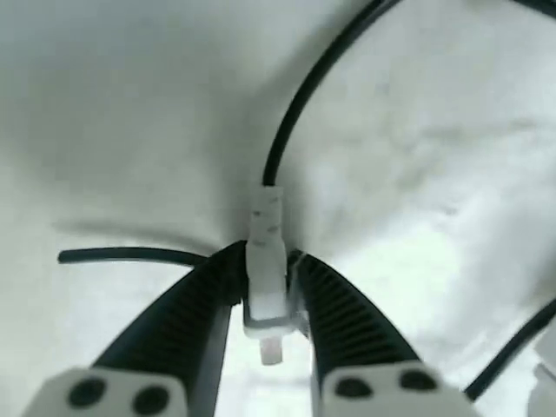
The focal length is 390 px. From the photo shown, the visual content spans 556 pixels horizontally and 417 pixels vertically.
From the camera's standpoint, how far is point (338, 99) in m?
0.109

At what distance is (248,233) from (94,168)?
1.94 inches

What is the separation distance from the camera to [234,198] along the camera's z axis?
12.0 cm

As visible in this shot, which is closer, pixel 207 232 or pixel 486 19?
pixel 486 19

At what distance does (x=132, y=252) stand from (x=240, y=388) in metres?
0.073

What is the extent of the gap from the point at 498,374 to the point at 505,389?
13 mm

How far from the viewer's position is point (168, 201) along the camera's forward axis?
0.393 feet

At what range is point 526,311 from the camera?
0.459 feet

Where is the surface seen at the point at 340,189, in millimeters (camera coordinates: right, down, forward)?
(21, -4, 120)

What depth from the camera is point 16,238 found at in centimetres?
12.4

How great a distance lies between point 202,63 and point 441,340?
0.414 ft

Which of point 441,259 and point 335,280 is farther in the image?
point 441,259

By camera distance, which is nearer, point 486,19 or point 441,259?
point 486,19

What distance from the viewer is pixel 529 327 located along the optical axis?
5.59 inches

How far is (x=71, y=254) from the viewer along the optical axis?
0.413ft

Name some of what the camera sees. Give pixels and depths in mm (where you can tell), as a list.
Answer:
- white table (113,114): 108 mm
- thin black cord (295,105)
- small white two-prong plug (265,228): 116 mm

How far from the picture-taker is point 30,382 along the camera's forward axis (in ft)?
0.506

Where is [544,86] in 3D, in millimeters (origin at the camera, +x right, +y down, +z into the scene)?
(74, -32, 108)
